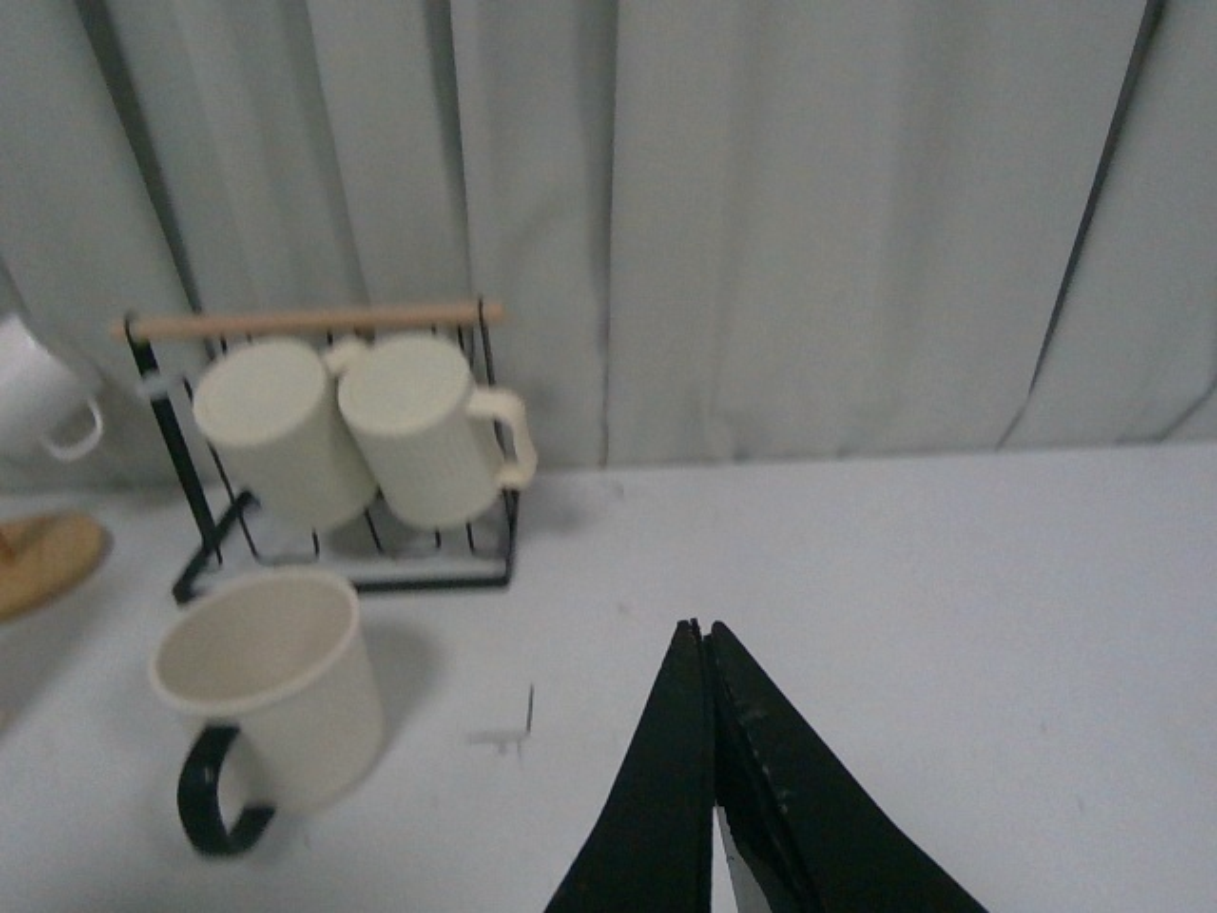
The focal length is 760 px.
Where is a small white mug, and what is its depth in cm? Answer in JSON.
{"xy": [421, 419], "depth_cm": 40.6}
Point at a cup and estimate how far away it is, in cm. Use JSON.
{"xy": [263, 674], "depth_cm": 40.7}
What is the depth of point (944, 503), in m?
0.576
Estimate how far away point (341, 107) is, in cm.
45.0
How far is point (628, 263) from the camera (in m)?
0.510
